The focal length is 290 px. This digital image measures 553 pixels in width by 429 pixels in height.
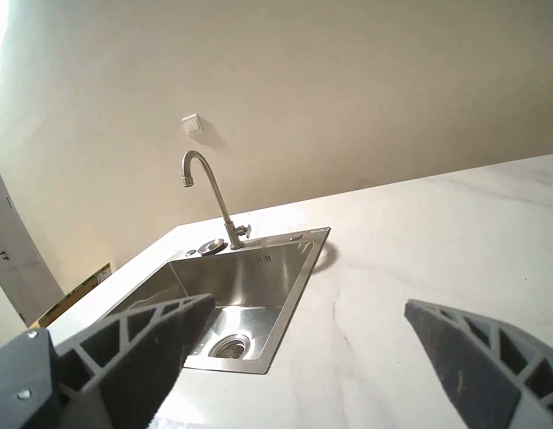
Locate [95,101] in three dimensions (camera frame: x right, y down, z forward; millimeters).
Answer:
(-932, -575, 1426)

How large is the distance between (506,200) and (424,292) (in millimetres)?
357

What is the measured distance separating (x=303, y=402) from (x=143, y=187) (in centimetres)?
148.0

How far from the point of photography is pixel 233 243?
820 mm

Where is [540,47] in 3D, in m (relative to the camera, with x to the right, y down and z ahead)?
(0.926, -0.605, 0.777)

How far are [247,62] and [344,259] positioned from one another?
93.5cm

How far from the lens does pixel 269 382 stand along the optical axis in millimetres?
363

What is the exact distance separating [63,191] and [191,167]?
3.329 feet

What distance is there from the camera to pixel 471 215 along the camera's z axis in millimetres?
559

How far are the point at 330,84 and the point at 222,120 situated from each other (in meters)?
0.489

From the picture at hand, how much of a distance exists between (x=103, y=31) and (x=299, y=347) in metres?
1.613

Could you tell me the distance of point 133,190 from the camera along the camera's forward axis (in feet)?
5.175

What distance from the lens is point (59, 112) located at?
5.024ft

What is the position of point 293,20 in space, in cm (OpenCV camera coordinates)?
(5.4, -72.7, 102.5)

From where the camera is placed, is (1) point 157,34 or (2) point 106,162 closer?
(1) point 157,34

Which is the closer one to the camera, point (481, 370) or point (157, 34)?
point (481, 370)

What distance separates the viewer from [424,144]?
105.5cm

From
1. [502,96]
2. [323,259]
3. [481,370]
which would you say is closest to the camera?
[481,370]

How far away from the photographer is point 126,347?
2.84 inches

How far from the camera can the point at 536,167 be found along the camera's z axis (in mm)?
649

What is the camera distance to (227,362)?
42.0cm

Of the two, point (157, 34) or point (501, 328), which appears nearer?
point (501, 328)

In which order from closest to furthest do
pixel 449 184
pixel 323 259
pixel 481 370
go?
1. pixel 481 370
2. pixel 323 259
3. pixel 449 184
